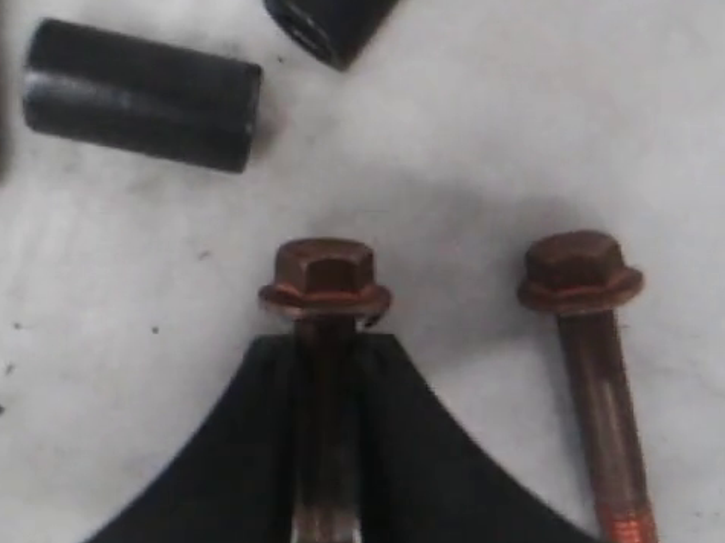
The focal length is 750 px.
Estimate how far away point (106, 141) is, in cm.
12.1
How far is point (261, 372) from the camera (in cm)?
10.1
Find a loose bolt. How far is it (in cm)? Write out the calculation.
Location: (585, 363)
Opposite edges: (577, 232), (596, 517)
Apparent span = √((596 - 577)² + (517 - 232)²) = 286 px
Real span ≈ 5.3 cm
Distance from the camera = focal length × real span / apparent span = 750 × 5.3 / 286 = 13.9 cm
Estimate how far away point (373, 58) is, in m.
0.139
